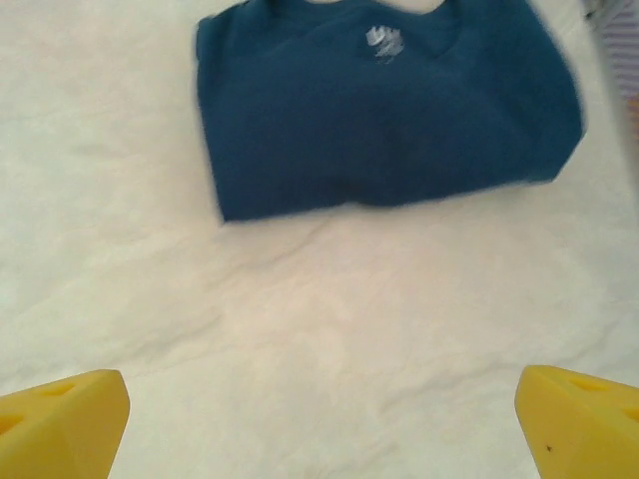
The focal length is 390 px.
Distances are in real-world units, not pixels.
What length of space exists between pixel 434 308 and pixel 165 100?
250 millimetres

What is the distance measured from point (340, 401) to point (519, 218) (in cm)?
18.2

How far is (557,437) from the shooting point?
79 millimetres

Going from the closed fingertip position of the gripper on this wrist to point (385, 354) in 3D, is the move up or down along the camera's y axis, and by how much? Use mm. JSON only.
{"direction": "down", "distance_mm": 39}

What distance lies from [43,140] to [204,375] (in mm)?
208

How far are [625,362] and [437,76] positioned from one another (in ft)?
0.746

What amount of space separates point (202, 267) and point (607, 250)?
288 mm

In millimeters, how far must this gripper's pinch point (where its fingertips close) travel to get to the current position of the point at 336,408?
165

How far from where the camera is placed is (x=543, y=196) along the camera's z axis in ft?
0.951

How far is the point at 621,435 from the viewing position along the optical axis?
63mm

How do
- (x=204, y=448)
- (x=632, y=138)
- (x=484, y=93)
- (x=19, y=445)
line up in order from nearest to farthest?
(x=19, y=445) → (x=204, y=448) → (x=484, y=93) → (x=632, y=138)

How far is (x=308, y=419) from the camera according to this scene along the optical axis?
0.240 meters

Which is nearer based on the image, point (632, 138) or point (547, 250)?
point (547, 250)

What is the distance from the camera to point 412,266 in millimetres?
270

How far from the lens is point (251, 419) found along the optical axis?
239mm

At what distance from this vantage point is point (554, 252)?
0.912 ft

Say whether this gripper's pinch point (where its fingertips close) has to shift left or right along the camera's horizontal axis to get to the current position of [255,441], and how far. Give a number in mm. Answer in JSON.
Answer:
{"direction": "left", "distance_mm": 38}

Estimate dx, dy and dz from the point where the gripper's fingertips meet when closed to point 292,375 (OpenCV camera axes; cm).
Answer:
(-1.6, 5.0, 15.4)

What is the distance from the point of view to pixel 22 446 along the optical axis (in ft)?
0.208

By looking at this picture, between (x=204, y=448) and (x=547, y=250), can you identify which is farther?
(x=547, y=250)

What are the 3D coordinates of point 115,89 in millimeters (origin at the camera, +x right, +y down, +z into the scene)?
(-153, -116, 298)

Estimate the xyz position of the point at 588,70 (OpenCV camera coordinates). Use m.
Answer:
(0.229, -0.143, 0.325)

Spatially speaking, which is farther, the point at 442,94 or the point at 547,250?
the point at 547,250

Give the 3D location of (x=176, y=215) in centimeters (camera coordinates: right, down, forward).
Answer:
(-9.6, -1.8, 27.3)

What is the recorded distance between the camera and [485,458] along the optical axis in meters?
0.238

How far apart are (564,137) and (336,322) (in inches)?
7.29

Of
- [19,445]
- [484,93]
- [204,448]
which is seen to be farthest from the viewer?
[484,93]
